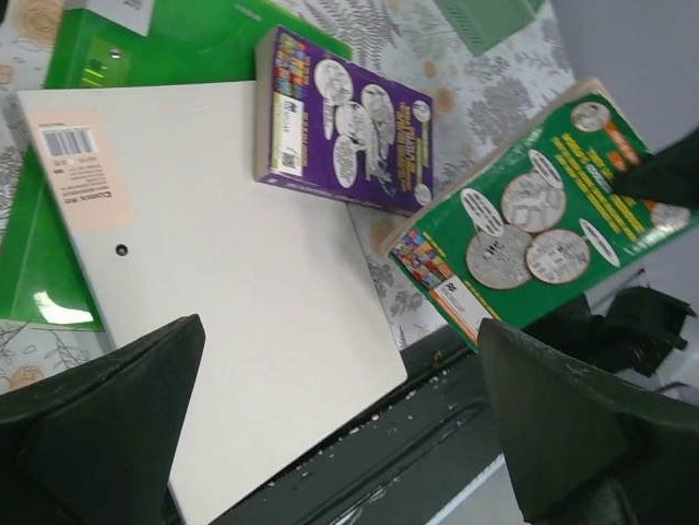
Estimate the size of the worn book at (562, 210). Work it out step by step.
Physical size ≈ 19.0 cm
Edges: (436, 306), (645, 147)
Size in the image = √((645 − 436)² + (306 − 147)²) = 263 px
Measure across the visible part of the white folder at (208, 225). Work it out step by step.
Physical size ≈ 30.2 cm
Edges: (155, 87), (297, 455)
Size in the image = √((297 − 155)² + (455 − 87)²) = 394 px
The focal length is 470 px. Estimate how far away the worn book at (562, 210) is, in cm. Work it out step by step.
Depth = focal length × physical size ÷ size in the image = 470 × 19.0 ÷ 263 = 34.0 cm
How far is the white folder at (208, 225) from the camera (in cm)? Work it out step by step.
Depth = focal length × physical size ÷ size in the image = 470 × 30.2 ÷ 394 = 36.0 cm
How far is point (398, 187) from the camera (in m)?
0.464
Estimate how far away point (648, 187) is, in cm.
32.1
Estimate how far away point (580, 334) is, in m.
0.543
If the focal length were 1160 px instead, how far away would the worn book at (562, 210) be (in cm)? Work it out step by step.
Depth = focal length × physical size ÷ size in the image = 1160 × 19.0 ÷ 263 = 83.8 cm
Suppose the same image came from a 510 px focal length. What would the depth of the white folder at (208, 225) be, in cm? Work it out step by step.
Depth = focal length × physical size ÷ size in the image = 510 × 30.2 ÷ 394 = 39.1 cm
